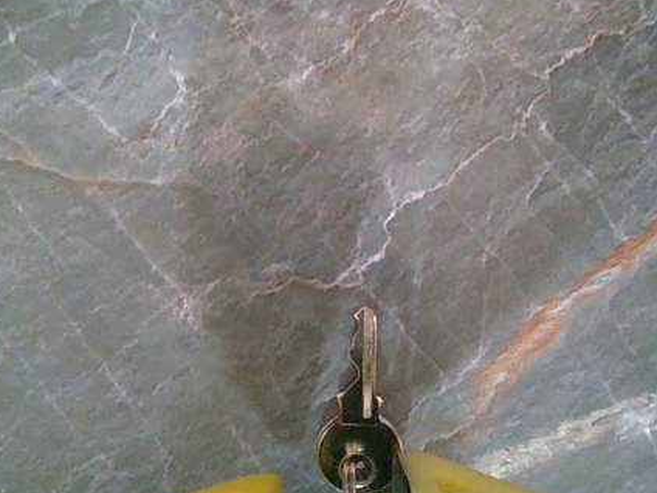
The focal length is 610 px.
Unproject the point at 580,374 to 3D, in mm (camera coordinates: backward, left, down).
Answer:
(-102, -43, 22)

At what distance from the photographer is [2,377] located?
96 millimetres

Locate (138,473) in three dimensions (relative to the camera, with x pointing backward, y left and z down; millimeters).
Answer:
(-98, 31, 37)

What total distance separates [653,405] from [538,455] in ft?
0.071

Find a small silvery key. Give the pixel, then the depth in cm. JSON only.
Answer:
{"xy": [364, 383], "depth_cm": 9.9}

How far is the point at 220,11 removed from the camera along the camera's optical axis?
9.4 cm

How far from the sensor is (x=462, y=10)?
97 millimetres

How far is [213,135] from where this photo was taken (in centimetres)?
9.5

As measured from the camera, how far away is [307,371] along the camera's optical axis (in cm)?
9.9

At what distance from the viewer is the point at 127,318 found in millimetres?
96

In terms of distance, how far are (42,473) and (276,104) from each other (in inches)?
2.77

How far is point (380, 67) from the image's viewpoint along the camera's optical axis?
96 millimetres

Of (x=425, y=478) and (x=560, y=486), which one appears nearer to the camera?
(x=425, y=478)

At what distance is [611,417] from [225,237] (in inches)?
2.84

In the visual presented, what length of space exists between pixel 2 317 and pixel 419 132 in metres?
0.072

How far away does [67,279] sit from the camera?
0.095 metres
